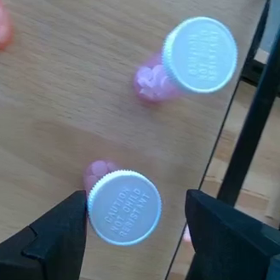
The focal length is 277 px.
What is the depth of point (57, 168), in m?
0.153
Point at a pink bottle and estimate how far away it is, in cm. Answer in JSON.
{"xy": [123, 207], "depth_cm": 9.6}
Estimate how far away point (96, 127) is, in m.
0.156
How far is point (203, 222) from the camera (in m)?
0.090
